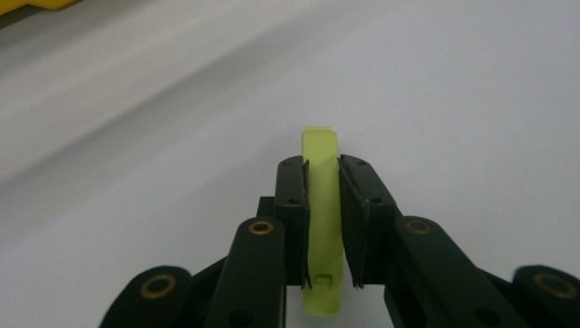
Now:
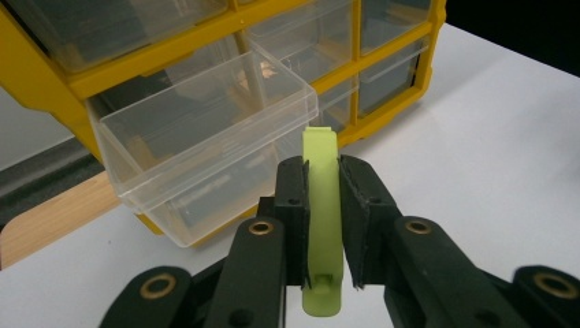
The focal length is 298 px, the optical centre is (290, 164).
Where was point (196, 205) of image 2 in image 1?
out of view
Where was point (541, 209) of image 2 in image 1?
out of view
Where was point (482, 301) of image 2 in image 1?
on the gripper
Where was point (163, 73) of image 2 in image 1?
out of view
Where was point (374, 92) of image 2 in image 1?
out of view
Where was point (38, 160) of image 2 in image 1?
out of view
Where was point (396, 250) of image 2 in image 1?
on the gripper
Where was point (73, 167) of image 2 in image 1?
out of view
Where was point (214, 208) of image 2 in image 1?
out of view
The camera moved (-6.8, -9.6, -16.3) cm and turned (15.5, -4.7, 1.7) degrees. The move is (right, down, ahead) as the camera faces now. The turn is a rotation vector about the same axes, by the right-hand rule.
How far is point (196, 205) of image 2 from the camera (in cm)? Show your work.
Same point in image 1: out of view, so can't triangulate
Depth ≈ 19.0 cm
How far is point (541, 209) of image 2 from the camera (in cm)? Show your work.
Same point in image 1: out of view, so can't triangulate
Depth ≈ 32.9 cm
